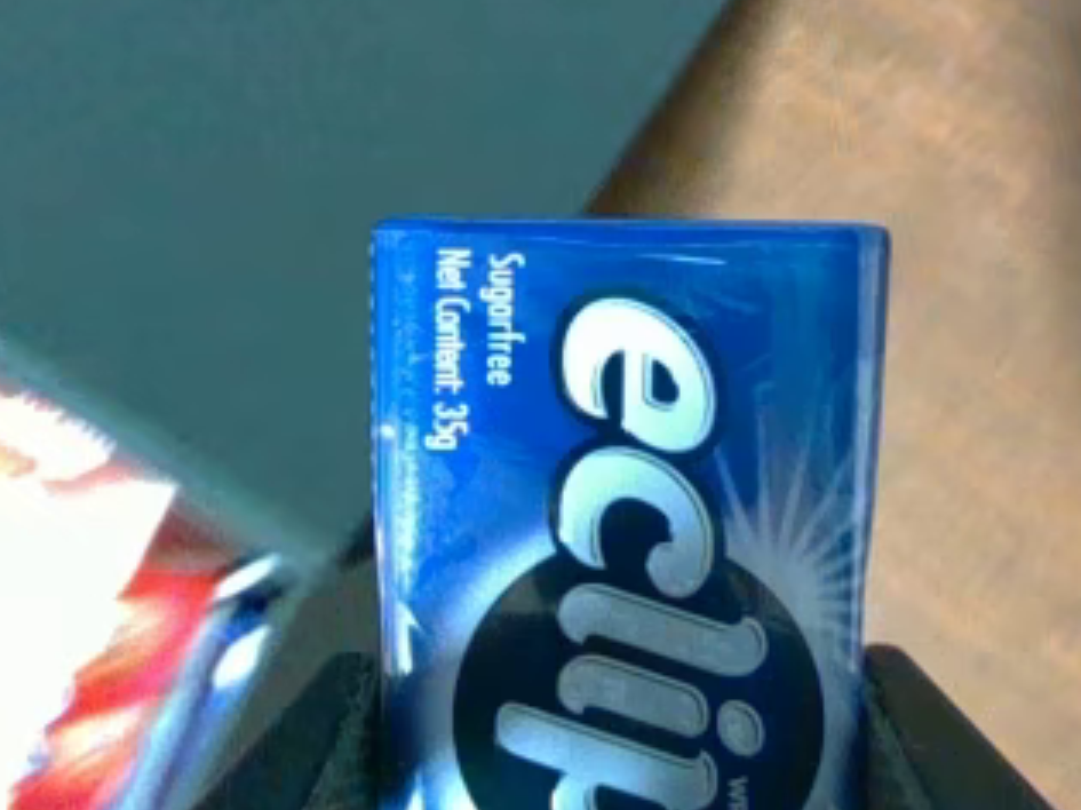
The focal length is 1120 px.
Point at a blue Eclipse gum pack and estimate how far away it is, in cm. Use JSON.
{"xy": [622, 358], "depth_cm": 7.8}
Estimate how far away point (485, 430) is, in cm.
7.9
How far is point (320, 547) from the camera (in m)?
0.178
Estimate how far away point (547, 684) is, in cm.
7.8
